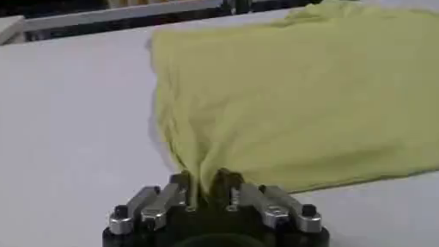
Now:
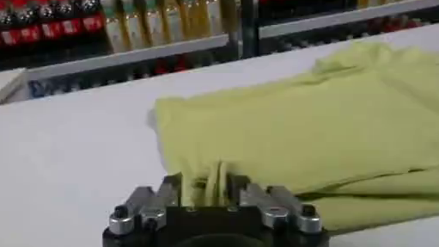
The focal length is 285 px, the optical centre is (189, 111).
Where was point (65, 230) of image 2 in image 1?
[58, 133]
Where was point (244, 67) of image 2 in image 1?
[227, 22]
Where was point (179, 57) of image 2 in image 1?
[175, 16]
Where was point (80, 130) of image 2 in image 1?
[73, 67]
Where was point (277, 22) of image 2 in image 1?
out of view
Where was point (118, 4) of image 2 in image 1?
out of view
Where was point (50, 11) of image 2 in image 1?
out of view
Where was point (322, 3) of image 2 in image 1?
out of view
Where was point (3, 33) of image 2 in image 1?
out of view
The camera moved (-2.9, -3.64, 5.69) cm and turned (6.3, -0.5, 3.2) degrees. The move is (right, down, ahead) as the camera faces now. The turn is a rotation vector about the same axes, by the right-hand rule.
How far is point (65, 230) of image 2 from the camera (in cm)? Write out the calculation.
In image 1: (58, 133)
Lens distortion: small
With the camera's turn undone = (58, 133) rotated by (-6.3, 0.5, -3.2) degrees = (61, 172)
Parallax in y = 172 - 230 = -58 px
Pixels from centre = 172 - 111 = 61 px
Depth = (focal length × move down - pixels from centre × move ahead) / parallax = (285 × (-3.64) - 61 × 5.69) / (-58) = (-1037.4 - 347.09) / (-58) = -1384.49 / (-58) = 23.9 cm
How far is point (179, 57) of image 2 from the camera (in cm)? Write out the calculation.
In image 1: (175, 16)
Lens distortion: small
With the camera's turn undone = (175, 16) rotated by (-6.3, 0.5, -3.2) degrees = (174, 51)
Parallax in y = 51 - 57 = -6 px, too small to triangulate
Estimated depth ≈ 118.0 cm
